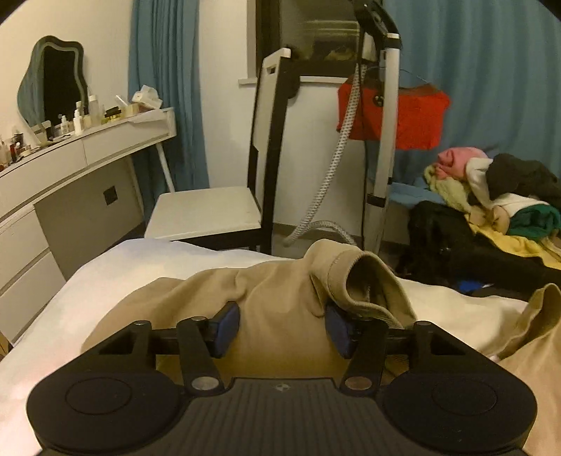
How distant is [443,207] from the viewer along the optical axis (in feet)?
2.48

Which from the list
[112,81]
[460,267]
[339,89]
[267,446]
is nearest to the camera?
[267,446]

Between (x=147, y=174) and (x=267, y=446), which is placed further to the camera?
(x=147, y=174)

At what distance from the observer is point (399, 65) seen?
0.45m

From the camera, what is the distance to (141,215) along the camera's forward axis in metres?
1.51

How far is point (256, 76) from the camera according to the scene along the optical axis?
110.9 cm

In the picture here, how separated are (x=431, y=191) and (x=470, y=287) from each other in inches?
15.42

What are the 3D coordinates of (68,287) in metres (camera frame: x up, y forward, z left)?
(-0.047, 0.214, 0.238)

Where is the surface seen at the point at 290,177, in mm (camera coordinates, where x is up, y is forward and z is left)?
(342, 1308, -35)

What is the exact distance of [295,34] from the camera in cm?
101.6

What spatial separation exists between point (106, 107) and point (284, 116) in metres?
1.11

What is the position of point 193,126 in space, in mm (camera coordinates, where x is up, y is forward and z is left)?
(629, 1239, 483)

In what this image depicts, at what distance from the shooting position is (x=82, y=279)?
0.23m

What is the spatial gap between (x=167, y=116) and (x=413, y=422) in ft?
4.53

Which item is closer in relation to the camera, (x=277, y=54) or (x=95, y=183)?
(x=277, y=54)

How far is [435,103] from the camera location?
1.892ft

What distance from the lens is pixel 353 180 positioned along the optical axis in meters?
1.17

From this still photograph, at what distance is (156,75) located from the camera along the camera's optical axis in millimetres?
1083

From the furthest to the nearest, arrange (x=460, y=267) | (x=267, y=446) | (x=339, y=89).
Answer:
(x=339, y=89), (x=460, y=267), (x=267, y=446)

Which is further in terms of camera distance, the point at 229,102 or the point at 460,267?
the point at 229,102

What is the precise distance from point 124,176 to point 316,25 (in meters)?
1.35

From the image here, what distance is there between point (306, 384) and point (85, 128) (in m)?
1.32

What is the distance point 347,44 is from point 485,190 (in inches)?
36.17
